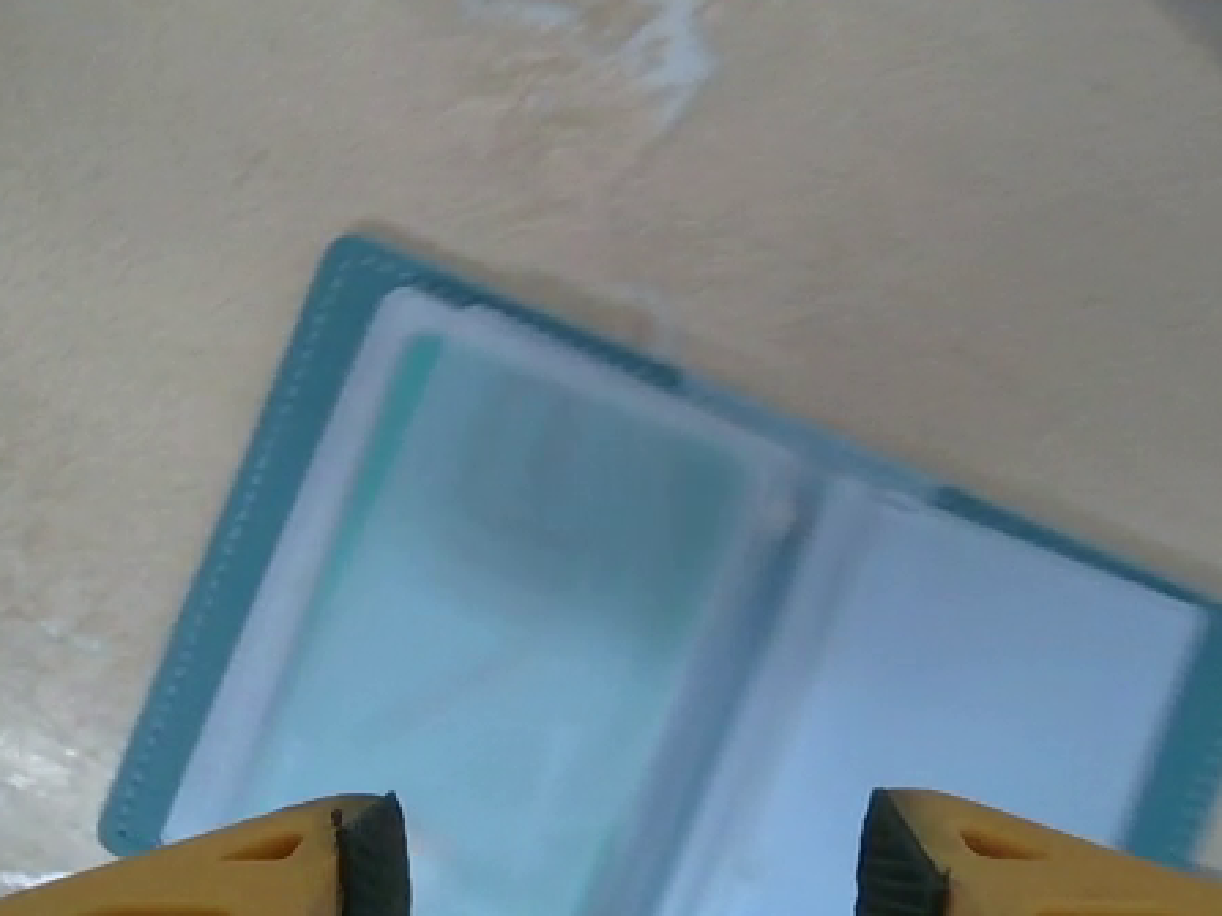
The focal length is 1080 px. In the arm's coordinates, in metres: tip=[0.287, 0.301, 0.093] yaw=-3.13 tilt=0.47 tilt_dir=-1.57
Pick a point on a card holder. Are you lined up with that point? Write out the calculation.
Card holder: pixel (687, 682)
Spot straight below the gripper: (633, 684)
Offset right in the image ~ 0.008 m
Offset up in the image ~ 0.000 m
Image right, in the arm's axes = (cos(yaw), sin(yaw)) = (cos(-3.13), sin(-3.13)) = (-1.000, -0.012)
Image up, in the arm's axes = (-sin(yaw), cos(yaw)) = (0.012, -1.000)
Move = offset right * image right + offset up * image up = 0.008 * (-1.000, -0.012) + 0.000 * (0.012, -1.000) = (-0.008, 0.000) m
Goal = tip + move = (0.287, 0.301) + (-0.008, 0.000) = (0.279, 0.301) m
Length of the move = sqrt((-0.008)**2 + 0.000**2) = 0.008 m
Lined up (within 0.02 m)? 0.008 < 0.02, so yes
